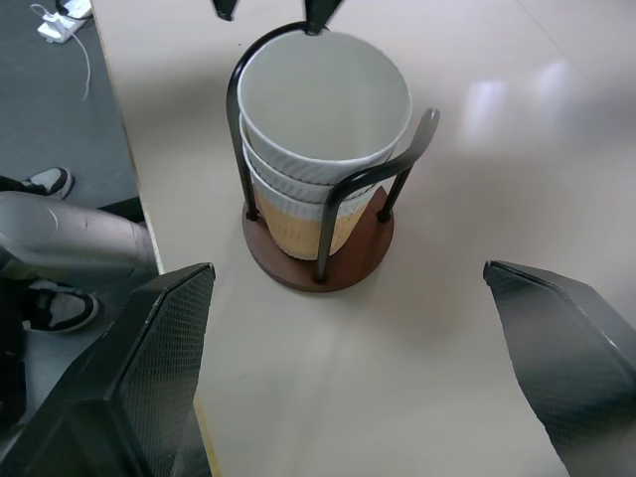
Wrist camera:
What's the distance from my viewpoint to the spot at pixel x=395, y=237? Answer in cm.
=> Around 27.9 cm.
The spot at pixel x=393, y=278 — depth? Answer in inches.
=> 10.5 in or so.
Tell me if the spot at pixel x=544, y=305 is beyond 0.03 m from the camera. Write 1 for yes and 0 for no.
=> 1
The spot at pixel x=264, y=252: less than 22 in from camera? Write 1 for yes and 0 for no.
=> 1
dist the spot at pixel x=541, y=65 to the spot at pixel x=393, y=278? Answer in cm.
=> Roughly 25.6 cm in a straight line.
